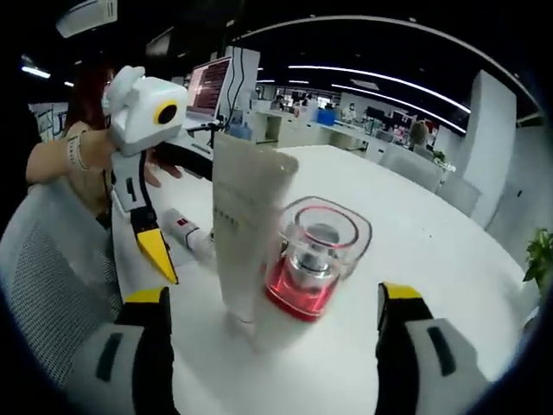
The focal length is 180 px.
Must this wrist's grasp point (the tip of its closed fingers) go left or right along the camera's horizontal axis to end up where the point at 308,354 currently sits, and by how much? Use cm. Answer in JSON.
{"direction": "right", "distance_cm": 2.5}

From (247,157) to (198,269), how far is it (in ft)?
0.665

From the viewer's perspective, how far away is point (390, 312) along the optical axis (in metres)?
0.065

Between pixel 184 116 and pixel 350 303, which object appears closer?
pixel 184 116

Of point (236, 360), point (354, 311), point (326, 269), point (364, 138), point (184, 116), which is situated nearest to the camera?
point (326, 269)

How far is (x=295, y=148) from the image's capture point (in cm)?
86.2

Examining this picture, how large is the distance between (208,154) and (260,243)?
0.408 ft

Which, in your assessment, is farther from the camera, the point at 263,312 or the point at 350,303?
the point at 350,303

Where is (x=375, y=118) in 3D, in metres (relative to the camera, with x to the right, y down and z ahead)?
(2.668, -2.347, 3.863)

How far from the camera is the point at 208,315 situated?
17.1 cm

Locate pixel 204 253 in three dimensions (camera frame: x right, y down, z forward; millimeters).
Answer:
(-103, 69, 249)

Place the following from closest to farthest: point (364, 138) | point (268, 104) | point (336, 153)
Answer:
point (336, 153) → point (364, 138) → point (268, 104)

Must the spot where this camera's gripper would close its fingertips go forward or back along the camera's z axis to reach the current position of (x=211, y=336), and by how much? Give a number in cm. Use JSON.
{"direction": "forward", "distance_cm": 2.2}

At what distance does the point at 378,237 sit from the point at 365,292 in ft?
0.512

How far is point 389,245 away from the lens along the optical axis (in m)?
0.312

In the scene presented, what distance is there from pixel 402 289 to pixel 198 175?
0.203m

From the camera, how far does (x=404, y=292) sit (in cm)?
7.4

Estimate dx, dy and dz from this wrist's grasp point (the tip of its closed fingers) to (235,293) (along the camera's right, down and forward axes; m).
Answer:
(-0.042, 0.012, 0.001)

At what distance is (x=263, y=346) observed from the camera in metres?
0.150

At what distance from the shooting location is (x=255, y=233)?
0.292 ft

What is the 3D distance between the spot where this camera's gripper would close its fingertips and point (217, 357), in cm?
11.9

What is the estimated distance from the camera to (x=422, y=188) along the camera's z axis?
728 mm

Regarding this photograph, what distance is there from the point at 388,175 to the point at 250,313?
0.900 meters

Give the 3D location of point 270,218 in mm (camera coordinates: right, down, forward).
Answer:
(-2, 5, 81)

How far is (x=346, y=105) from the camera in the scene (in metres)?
4.530

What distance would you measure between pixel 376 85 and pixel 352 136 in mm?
3397

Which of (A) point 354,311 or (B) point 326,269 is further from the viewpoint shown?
(A) point 354,311
